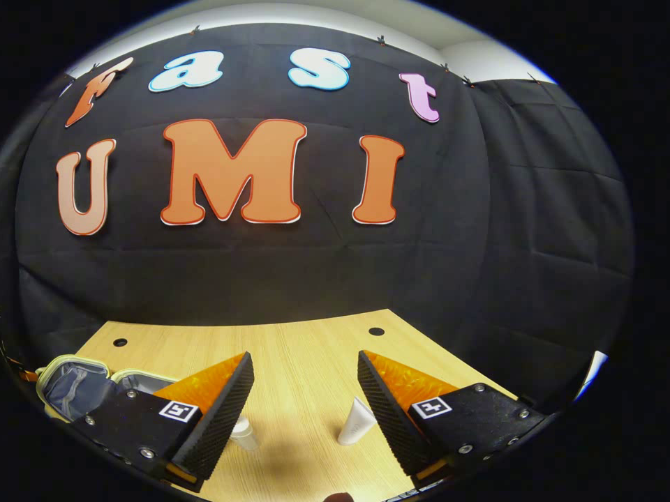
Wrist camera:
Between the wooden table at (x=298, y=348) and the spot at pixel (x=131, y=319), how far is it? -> approx 0.557 m
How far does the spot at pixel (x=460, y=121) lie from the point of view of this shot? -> Estimated at 0.665 m.
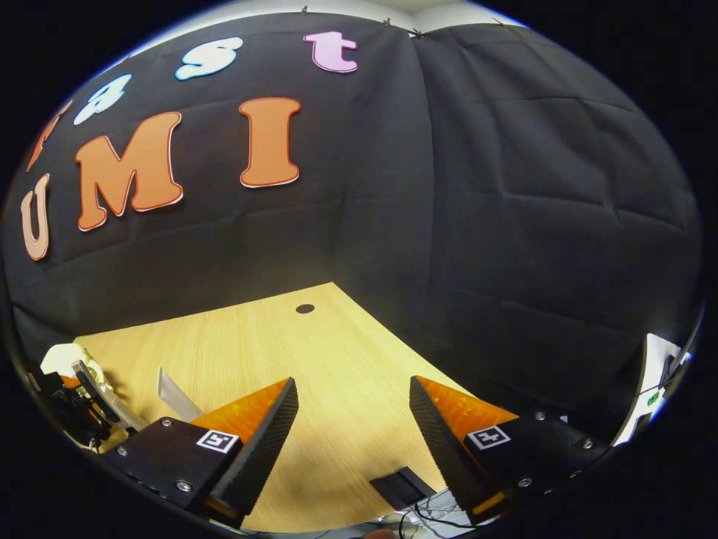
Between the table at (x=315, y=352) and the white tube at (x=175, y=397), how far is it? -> approx 0.310 m
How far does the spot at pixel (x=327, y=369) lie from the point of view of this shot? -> Estimated at 0.409 m.
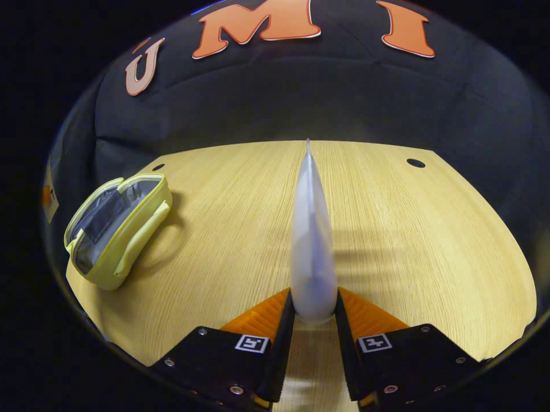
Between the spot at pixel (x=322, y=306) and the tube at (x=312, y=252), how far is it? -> approx 0.046 m
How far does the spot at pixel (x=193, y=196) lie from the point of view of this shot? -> Estimated at 0.368 m.
